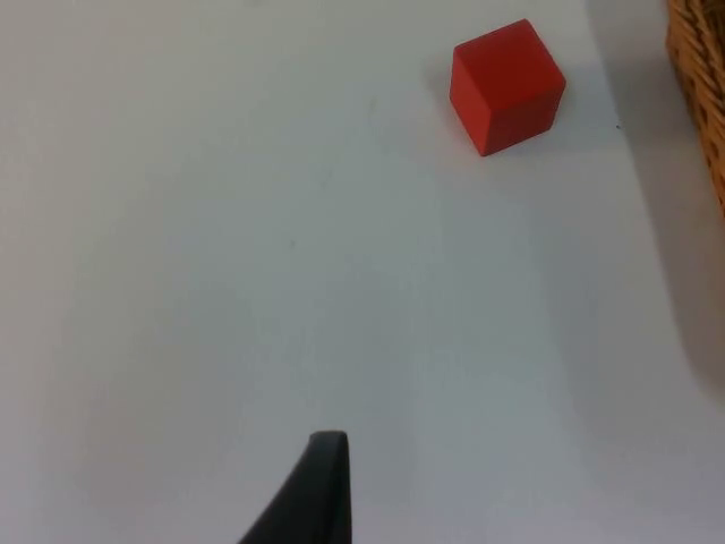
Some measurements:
Does a 10cm opening suffice to grasp the red cube at x=506, y=82 across its width? Yes
At what distance from the camera does the red cube at x=506, y=82 appear (centimeters)? Approximately 39.1cm
Judging from the image, how far is the red cube at x=506, y=82 from the basket at x=696, y=36 (centimeters)? Approximately 10.1cm
